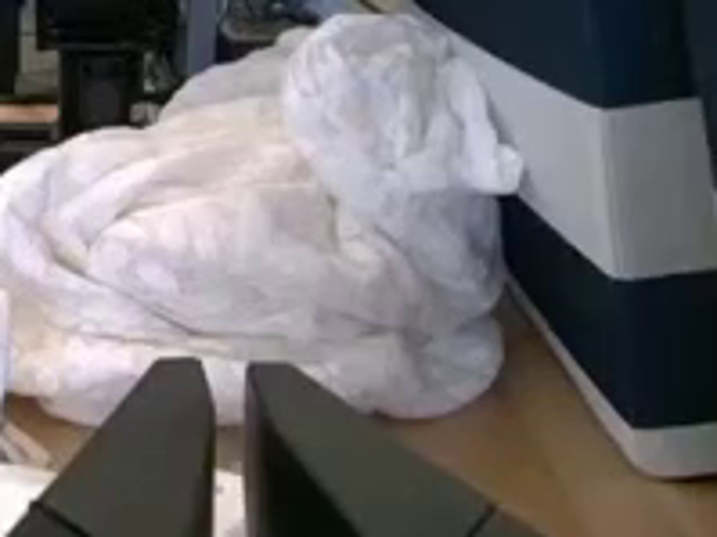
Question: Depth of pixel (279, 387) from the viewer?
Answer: Approximately 10.0 cm.

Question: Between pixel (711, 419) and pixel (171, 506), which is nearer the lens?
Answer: Pixel (171, 506).

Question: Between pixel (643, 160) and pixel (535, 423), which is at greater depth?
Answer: Pixel (535, 423).

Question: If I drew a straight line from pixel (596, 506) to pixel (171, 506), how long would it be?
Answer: Approximately 41.1 cm.

